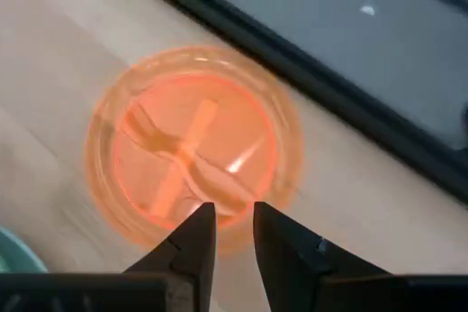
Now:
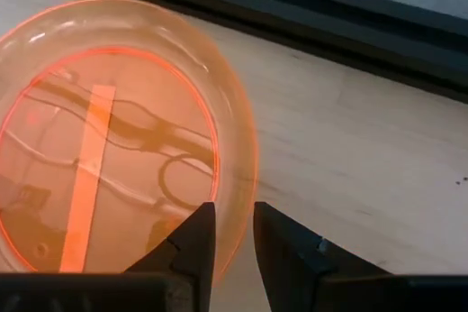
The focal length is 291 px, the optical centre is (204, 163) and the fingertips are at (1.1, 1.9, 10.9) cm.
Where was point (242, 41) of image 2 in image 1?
[306, 104]
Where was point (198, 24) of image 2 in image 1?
[281, 85]
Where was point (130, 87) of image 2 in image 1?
[226, 108]
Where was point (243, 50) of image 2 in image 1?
[305, 109]
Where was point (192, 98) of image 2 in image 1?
[266, 128]
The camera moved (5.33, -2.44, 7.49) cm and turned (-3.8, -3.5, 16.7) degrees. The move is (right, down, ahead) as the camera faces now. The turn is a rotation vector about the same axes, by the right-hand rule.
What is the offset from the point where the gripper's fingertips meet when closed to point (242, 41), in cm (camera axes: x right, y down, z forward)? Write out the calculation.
In image 1: (306, 104)
Lens distortion: small
Corrected for the turn = (306, 104) rotated by (3.8, 3.5, -16.7) degrees = (303, 52)
Shift in x = 303 - 242 = 61 px
Pixels from centre = 303 - 204 = 99 px
Depth = (focal length * move right - pixels from centre * move ahead) / shift = (291 * 5.33 - 99 * 7.49) / 61 = (1551.03 - 741.51) / 61 = 809.52 / 61 = 13.3 cm
Right of the camera = (x - centre x) * depth / focal length = (242 - 204) * 13.3 / 291 = 1.7 cm
Down from the camera = (y - centre y) * depth / focal length = (41 - 163) * 13.3 / 291 = -5.6 cm
From the fingertips = (right, down, depth) - fingertips = (1.7, -5.6, 13.3) - (1.1, 1.9, 10.9) = (0.6, -7.5, 2.4) cm
Would closing now pinch that exact spot? no
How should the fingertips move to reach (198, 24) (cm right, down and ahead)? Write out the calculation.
In image 1: (281, 85)
Lens distortion: small
Corrected for the turn = (281, 85) rotated by (3.8, 3.5, -16.7) degrees = (272, 40)
Shift in x = 272 - 198 = 74 px
Pixels from centre = 272 - 204 = 68 px
Depth = (focal length * move right - pixels from centre * move ahead) / shift = (291 * 5.33 - 68 * 7.49) / 74 = (1551.03 - 509.32) / 74 = 1041.71 / 74 = 14.1 cm
Right of the camera = (x - centre x) * depth / focal length = (198 - 204) * 14.1 / 291 = -0.3 cm
Down from the camera = (y - centre y) * depth / focal length = (24 - 163) * 14.1 / 291 = -6.7 cm
From the fingertips = (right, down, depth) - fingertips = (-0.3, -6.7, 14.1) - (1.1, 1.9, 10.9) = (-1.4, -8.6, 3.2) cm
Would closing now pinch that exact spot? no
